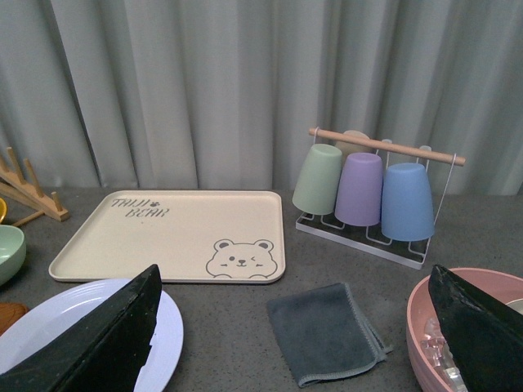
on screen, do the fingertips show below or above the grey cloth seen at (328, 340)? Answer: above
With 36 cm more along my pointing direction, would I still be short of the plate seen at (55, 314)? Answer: no
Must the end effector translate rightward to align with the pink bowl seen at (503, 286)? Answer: yes
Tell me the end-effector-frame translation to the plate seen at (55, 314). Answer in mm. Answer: 277 to the left; 269 down; 211 forward
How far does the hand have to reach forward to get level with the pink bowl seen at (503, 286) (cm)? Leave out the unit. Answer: 20.8
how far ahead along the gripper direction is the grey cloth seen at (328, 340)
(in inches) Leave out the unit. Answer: 7.4
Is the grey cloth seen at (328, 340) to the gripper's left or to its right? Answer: right
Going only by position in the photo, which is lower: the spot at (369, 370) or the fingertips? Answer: the spot at (369, 370)
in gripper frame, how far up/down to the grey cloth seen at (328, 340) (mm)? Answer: 287 down
